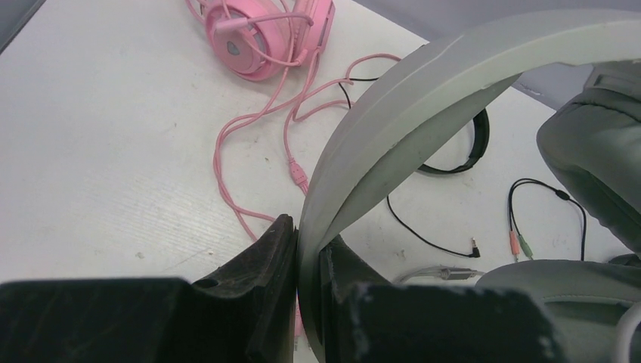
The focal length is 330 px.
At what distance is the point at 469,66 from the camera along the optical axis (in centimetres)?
8.0

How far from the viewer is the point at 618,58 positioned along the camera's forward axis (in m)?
0.076

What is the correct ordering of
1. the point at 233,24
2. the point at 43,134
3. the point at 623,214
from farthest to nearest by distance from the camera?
the point at 43,134 → the point at 233,24 → the point at 623,214

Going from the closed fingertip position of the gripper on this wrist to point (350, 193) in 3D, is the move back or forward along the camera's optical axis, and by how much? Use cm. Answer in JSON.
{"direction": "back", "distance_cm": 4.9}

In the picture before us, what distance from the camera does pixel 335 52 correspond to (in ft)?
1.565

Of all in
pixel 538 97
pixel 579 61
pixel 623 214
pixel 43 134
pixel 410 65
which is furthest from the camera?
pixel 538 97

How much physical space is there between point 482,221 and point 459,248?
5.9cm

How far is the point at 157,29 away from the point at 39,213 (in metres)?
0.254

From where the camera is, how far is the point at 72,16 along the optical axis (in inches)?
15.27

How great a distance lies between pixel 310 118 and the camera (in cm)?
44.0

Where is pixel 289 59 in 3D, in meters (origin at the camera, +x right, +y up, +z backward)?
(-0.033, 0.143, -0.370)

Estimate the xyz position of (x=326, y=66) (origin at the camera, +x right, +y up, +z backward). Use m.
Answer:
(0.011, 0.170, -0.467)

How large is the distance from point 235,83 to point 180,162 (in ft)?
0.410

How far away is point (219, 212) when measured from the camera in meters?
0.378

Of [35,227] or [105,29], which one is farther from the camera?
[105,29]

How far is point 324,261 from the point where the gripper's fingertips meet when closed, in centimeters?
5.7

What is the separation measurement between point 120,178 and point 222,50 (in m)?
0.186

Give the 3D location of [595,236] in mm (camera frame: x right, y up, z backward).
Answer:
(450, -83, -525)

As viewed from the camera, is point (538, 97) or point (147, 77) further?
point (538, 97)

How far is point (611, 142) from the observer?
0.111 metres

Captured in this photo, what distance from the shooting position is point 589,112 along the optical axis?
117 mm

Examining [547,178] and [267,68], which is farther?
[547,178]

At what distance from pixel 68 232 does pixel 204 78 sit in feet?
0.756

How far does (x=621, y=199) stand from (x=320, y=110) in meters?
0.359

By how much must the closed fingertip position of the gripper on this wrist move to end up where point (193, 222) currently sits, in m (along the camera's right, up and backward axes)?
(-0.136, -0.025, -0.218)

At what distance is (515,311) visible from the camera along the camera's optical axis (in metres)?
0.032

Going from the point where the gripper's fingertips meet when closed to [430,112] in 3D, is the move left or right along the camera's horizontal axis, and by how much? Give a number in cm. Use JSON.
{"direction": "right", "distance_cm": 3.4}
